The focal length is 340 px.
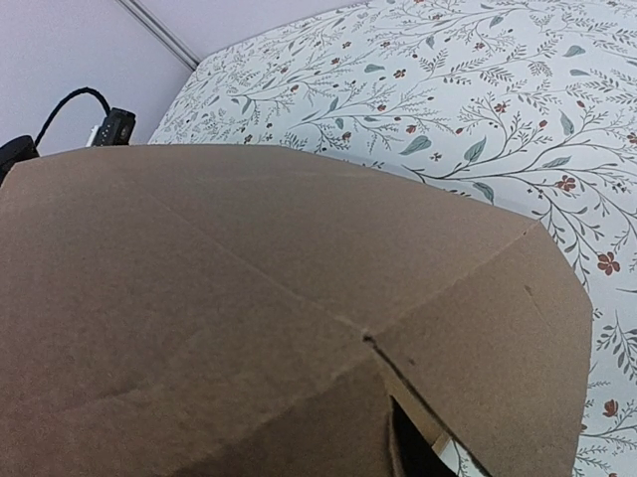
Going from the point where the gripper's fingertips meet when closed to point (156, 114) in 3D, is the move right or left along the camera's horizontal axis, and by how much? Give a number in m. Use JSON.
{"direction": "left", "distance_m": 0.425}

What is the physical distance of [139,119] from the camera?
2.427 feet

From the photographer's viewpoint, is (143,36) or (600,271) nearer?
(600,271)

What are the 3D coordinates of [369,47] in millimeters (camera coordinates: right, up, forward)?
(72, 275, 437)

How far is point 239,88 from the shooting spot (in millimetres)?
581

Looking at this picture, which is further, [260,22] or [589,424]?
[260,22]

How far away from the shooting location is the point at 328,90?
435mm

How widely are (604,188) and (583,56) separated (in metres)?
0.175

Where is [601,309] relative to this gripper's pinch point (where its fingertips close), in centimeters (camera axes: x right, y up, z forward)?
(19.9, 0.1, 8.6)

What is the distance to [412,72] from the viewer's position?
0.371 metres

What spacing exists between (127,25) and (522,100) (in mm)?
881

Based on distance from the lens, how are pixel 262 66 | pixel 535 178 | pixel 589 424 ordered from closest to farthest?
pixel 589 424
pixel 535 178
pixel 262 66

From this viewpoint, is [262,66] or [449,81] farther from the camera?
[262,66]

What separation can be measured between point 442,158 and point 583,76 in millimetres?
190

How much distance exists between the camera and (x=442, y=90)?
0.335m

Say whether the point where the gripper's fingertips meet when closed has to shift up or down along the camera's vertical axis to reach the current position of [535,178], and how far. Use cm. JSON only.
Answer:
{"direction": "up", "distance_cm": 10.2}

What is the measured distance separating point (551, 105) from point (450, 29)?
7.68 inches

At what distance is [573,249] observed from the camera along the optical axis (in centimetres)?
20.7

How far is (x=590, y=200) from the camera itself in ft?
0.693

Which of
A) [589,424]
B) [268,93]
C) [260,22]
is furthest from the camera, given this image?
[260,22]

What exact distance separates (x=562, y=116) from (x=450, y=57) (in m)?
0.162

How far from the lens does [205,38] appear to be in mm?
726

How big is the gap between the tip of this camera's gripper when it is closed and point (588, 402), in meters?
0.199

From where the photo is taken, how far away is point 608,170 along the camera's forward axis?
210 mm

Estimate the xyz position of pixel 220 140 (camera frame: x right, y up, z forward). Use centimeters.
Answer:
(-16.2, 15.7, 52.5)

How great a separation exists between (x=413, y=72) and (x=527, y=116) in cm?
15.7

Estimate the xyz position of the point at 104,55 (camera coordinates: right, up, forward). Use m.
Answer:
(-0.519, 0.438, 0.622)
